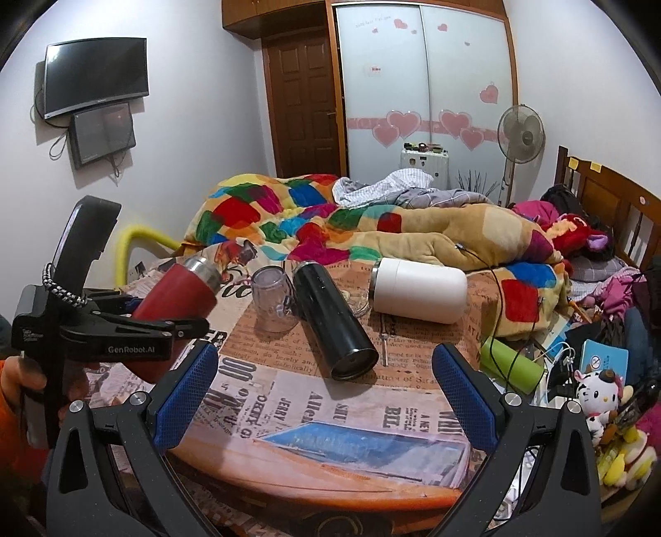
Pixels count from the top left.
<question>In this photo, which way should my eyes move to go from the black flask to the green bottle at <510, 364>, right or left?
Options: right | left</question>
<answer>right</answer>
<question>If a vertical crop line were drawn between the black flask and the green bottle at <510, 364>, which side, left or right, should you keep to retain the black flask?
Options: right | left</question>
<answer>left</answer>
